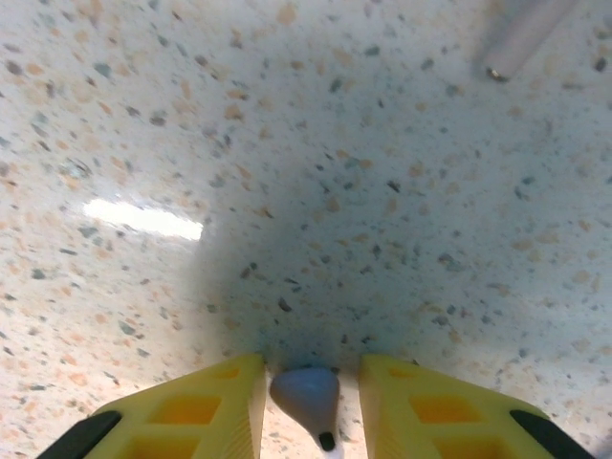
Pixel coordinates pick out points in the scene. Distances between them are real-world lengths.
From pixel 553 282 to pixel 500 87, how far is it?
0.143 ft

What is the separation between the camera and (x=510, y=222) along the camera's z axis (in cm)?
7.5

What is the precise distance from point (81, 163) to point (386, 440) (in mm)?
78

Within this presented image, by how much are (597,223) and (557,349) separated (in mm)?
32

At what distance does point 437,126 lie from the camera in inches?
2.71

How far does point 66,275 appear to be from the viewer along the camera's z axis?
8.4 cm

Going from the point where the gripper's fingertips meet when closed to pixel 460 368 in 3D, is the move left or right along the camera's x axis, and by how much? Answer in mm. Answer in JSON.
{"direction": "right", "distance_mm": 36}

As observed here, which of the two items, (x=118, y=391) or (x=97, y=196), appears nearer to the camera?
(x=97, y=196)

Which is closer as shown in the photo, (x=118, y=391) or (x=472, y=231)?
(x=472, y=231)

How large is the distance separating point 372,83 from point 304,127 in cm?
1.4

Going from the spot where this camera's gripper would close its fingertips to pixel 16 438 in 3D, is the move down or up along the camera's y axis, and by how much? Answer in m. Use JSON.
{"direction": "down", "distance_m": 0.023}

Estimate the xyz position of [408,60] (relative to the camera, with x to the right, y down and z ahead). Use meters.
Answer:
(0.018, -0.030, 0.065)

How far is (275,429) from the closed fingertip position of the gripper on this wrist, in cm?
2.2

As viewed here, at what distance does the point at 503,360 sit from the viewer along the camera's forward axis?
0.089 meters

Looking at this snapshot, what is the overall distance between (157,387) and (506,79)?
0.086 metres

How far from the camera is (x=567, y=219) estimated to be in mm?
75

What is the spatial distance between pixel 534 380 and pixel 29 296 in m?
0.122

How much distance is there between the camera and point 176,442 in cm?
5.9

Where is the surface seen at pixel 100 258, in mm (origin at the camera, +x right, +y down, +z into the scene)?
(-45, 6, 82)

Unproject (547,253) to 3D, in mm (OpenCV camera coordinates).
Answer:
(50, 4, 78)

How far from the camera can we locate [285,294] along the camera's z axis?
0.274ft

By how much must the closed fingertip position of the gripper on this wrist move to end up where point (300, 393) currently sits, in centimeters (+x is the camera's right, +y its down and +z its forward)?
(-0.3, 0.2, -0.9)

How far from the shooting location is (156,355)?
9.1cm

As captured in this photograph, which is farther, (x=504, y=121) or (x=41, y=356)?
(x=41, y=356)

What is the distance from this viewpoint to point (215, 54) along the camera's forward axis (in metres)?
0.065
